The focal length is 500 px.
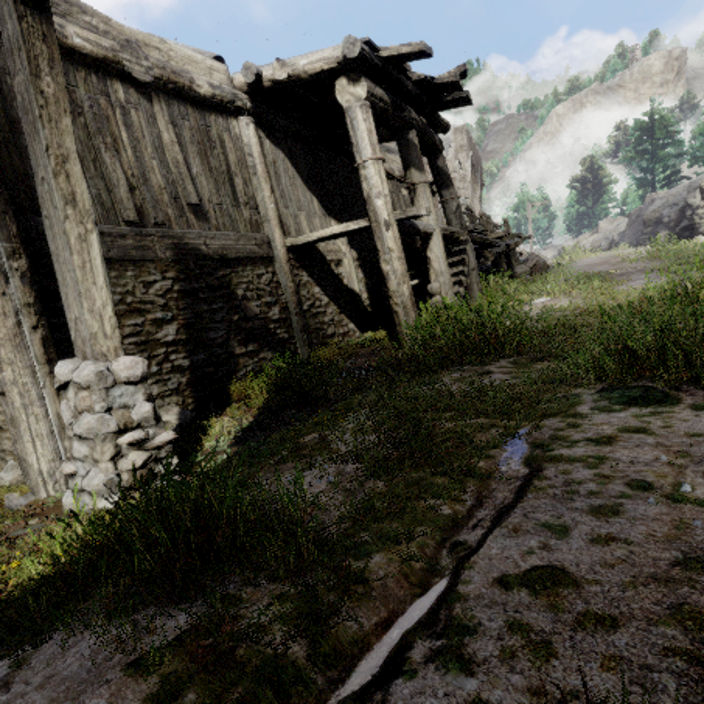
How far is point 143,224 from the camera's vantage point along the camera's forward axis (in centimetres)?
683

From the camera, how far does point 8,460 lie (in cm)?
505

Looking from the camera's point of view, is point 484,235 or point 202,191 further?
point 484,235

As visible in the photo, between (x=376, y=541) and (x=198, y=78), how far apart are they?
8.22 m

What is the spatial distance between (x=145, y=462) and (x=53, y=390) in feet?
4.97

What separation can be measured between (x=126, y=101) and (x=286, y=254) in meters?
3.35

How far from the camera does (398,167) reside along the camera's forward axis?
1632 centimetres

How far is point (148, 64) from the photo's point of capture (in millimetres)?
7525

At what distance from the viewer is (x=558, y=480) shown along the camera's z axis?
285cm

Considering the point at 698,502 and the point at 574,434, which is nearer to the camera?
the point at 698,502

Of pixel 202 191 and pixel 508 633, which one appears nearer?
pixel 508 633

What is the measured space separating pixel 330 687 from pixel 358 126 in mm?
8298

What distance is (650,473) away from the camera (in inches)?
106

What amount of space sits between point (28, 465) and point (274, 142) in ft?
24.8

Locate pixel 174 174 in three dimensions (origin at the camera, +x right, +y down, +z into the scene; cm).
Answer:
(-254, -249, 756)

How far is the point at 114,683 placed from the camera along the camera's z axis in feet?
6.21

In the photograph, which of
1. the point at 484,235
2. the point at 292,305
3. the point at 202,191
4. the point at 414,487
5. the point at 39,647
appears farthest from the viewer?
the point at 484,235

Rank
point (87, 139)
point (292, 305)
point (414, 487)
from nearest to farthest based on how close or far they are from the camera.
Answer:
point (414, 487) < point (87, 139) < point (292, 305)

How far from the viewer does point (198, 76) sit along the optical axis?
8.45 m

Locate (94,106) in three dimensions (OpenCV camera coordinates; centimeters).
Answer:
(-318, -297, 661)

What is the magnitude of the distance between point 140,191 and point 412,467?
554cm

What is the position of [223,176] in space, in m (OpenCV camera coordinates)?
(-2.11, -2.82, 8.61)

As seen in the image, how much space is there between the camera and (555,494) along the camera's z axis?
8.85ft
